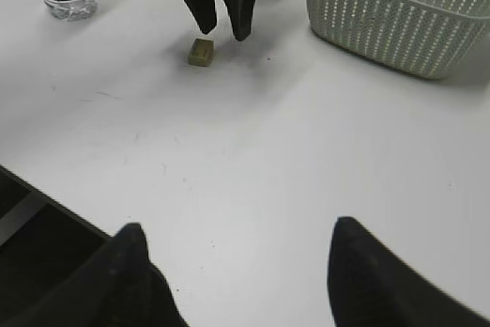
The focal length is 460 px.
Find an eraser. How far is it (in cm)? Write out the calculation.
Pixel: (203, 52)
Endpoints: (189, 52), (213, 52)
Apparent size = 213 − 189 = 24 px
Physical size ≈ 2.7 cm
Distance = focal length × physical size / apparent size = 460 × 2.7 / 24 = 51.8 cm
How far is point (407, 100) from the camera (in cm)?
48.1
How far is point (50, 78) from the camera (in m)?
0.49
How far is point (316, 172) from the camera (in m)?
0.42
